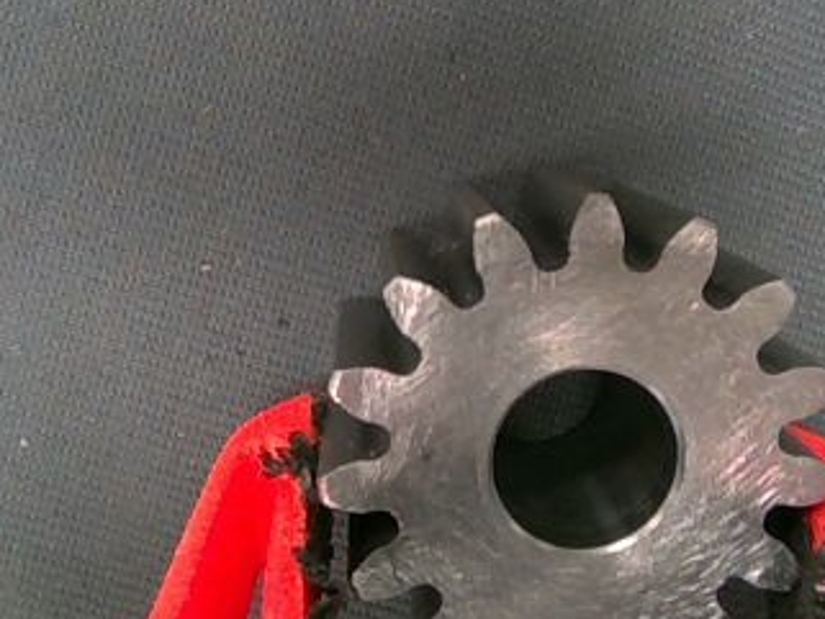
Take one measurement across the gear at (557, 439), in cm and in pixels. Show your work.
Physical size ≈ 3.5 cm
Opposite edges: (358, 365), (765, 517)
Size in the image = √((765 - 358)² + (517 - 365)²) = 434 px
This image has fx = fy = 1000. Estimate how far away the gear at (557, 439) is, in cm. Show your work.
Distance = focal length · physical size / size in the image = 1000 · 3.5 / 434 = 8.1 cm
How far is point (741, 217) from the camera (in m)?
0.103
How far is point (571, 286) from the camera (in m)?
0.078
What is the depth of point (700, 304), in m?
0.079
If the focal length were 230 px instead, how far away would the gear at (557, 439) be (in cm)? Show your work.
Distance = focal length · physical size / size in the image = 230 · 3.5 / 434 = 1.9 cm
